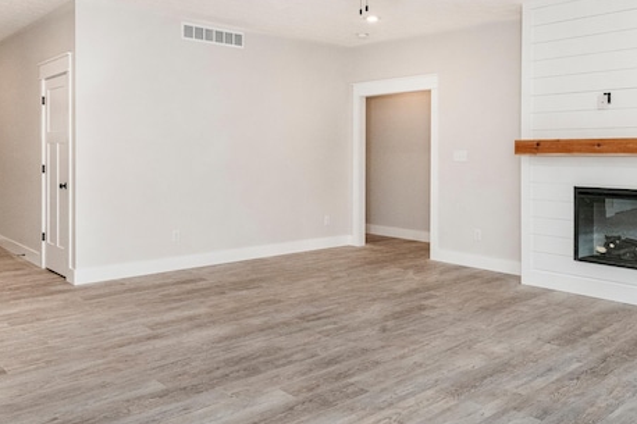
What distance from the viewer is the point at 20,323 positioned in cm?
421

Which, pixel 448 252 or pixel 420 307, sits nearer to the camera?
pixel 420 307

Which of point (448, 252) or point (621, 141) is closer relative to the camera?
point (621, 141)

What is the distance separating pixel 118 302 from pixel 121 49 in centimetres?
249

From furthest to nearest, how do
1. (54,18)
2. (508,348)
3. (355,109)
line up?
(355,109) → (54,18) → (508,348)

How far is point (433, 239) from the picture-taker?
6972mm

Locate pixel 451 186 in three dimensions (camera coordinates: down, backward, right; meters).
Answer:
(-0.28, -6.79, 1.53)

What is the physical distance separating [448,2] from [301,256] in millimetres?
3299

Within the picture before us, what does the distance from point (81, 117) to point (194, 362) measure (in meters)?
3.05

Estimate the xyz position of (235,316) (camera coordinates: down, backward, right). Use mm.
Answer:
(810, -4493, -642)

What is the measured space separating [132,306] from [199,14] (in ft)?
10.1

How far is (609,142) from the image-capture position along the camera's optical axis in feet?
15.9

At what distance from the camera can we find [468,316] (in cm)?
453

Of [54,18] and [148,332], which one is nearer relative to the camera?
[148,332]

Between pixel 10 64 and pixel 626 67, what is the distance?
6.74 meters

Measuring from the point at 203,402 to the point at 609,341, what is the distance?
2750 millimetres

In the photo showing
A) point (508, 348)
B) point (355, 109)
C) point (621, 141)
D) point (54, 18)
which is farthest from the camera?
point (355, 109)

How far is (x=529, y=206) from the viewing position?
5.62 meters

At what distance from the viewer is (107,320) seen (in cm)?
431

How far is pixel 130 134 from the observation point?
5.80 metres

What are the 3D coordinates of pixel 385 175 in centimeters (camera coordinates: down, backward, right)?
(-55, -902, 103)

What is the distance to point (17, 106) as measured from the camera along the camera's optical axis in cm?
696

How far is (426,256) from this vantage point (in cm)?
724
